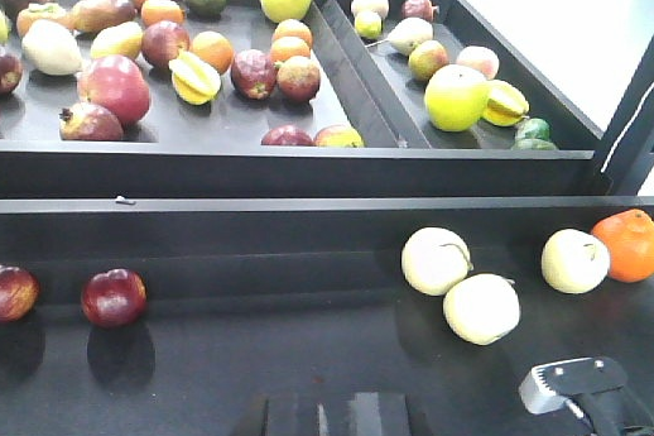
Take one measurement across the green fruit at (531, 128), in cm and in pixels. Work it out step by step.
Actual size ≈ 5.4 cm
Edges: (517, 128), (549, 128)
Size in pixels = 549 − 517 = 32 px
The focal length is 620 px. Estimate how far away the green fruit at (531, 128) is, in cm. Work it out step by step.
Depth = focal length × actual size ÷ size in pixels = 620 × 5.4 ÷ 32 = 104.6 cm
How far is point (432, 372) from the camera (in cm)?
69.6
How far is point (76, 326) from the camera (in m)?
0.659
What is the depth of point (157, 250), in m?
0.750
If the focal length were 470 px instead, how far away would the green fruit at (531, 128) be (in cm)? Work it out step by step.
Depth = focal length × actual size ÷ size in pixels = 470 × 5.4 ÷ 32 = 79.3 cm
